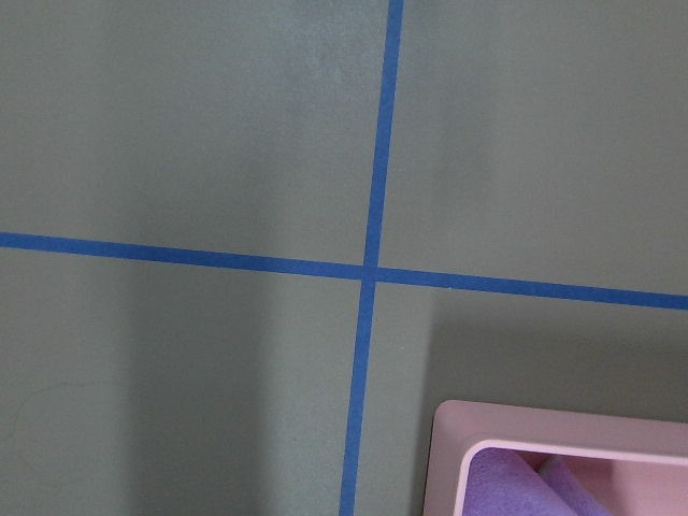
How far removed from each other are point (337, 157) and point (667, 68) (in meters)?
0.239

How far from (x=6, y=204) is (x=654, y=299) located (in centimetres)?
44.7

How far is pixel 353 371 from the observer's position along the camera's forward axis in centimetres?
33.9

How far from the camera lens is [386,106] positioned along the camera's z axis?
1.114 ft

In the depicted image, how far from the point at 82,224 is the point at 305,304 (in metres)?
0.159

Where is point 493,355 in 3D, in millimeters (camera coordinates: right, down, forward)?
(102, 68, 342)

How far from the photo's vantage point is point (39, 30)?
33.2 centimetres

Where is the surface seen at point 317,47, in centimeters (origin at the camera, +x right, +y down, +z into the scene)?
(-1.9, -14.2, 33.8)

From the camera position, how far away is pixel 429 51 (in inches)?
13.40

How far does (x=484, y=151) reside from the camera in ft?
1.121

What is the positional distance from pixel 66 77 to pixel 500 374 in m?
0.357

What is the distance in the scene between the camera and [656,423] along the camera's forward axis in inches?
13.16

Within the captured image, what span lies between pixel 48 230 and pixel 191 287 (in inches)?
4.04

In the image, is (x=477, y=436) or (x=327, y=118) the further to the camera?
(x=327, y=118)

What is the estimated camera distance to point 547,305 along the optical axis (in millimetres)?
343

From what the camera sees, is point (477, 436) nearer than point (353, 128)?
Yes

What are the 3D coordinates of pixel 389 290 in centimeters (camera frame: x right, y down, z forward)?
(3.0, 2.4, 34.0)

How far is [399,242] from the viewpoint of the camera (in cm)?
34.0

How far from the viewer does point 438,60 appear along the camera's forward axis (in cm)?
34.1

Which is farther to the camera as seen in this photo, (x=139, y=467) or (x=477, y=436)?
(x=139, y=467)

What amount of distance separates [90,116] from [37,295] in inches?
4.93
